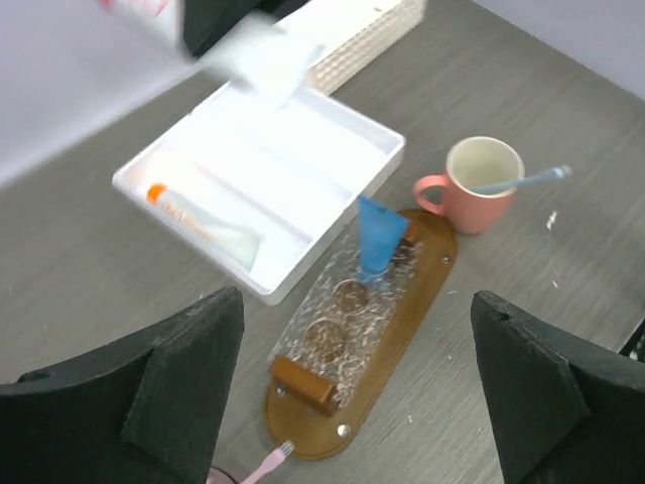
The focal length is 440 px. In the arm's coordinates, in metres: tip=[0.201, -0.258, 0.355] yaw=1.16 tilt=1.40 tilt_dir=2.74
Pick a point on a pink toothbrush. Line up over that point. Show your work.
Pink toothbrush: at (273, 461)
Where the gripper would land: (371, 430)
Error right in the image ~ -0.071 m
Error up in the image ~ -0.037 m
Image right, in the arm's axes = (cos(yaw), sin(yaw)) = (cos(1.16), sin(1.16)) = (0.399, 0.917)
Image up, in the arm's axes = (-sin(yaw), cos(yaw)) = (-0.917, 0.399)
Move = error right * image right + error up * image up = -0.071 * (0.399, 0.917) + (-0.037) * (-0.917, 0.399) = (0.006, -0.080) m
Target = tip + move = (0.201, -0.258) + (0.006, -0.080) = (0.207, -0.338) m
Length of the move = sqrt(0.006**2 + (-0.080)**2) = 0.080 m
Lined up before moving (within 0.02 m)? 0.080 >= 0.02, so no
